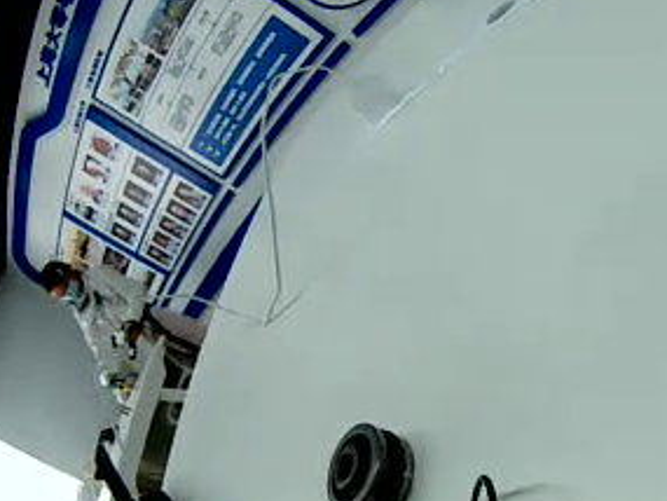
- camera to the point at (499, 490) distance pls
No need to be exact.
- Looks like 15 cm.
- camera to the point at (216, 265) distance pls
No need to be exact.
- Looks like 364 cm.
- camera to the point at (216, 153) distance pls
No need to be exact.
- Looks like 291 cm.
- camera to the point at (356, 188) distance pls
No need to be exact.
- Looks like 50 cm.
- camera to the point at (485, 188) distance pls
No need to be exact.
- Looks like 27 cm.
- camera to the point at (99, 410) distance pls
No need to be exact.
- Looks like 389 cm.
